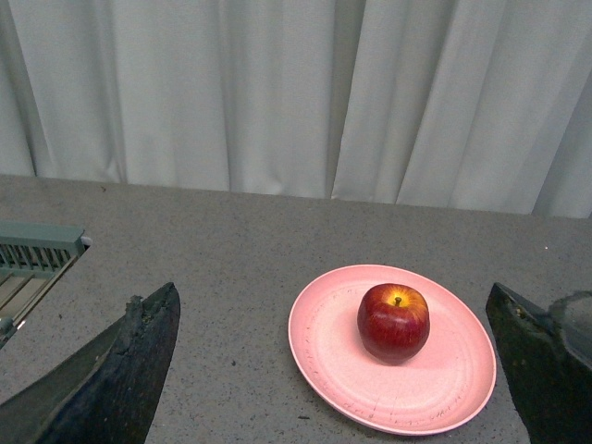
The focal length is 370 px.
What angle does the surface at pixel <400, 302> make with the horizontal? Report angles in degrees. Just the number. 8
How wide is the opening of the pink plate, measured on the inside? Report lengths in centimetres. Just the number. 21.3
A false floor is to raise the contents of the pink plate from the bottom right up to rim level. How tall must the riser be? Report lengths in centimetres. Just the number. 2.4
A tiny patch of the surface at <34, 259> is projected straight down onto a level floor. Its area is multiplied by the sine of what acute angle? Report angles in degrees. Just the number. 5
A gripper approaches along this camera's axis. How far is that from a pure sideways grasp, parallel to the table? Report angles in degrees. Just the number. 32
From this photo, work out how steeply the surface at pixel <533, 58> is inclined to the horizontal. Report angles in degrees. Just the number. 89
